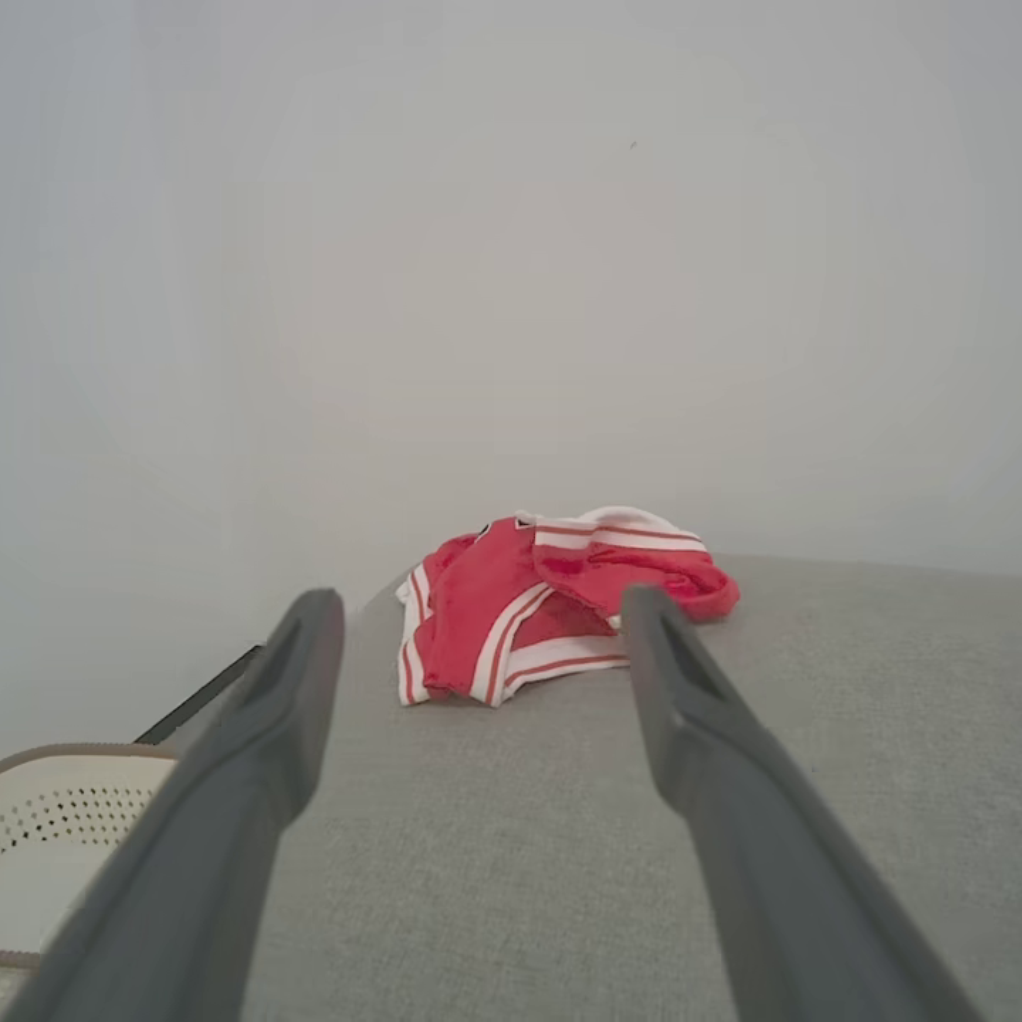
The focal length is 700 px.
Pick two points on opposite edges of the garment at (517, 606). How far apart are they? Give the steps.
Real size ≈ 21.3 cm
Opposite edges: (401, 644), (704, 546)
Size in pixels = √((704 - 401)² + (644 - 546)²) = 318 px
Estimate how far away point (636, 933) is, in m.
0.267
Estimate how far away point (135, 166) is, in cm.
87.9
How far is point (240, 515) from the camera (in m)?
1.068
